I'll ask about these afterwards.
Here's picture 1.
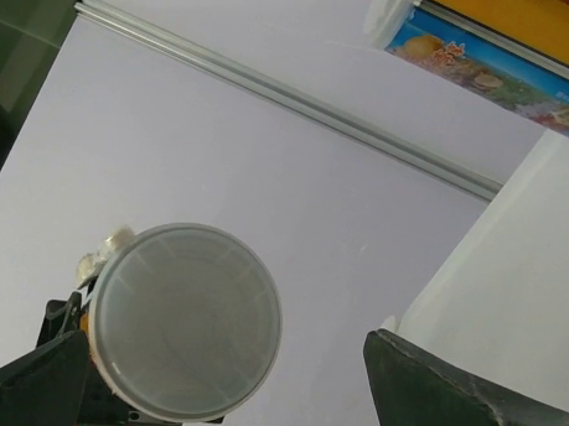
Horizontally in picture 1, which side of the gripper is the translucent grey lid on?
Left
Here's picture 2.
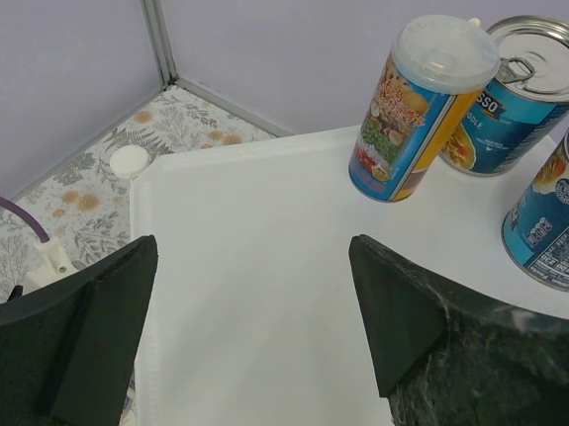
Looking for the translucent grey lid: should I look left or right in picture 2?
Right
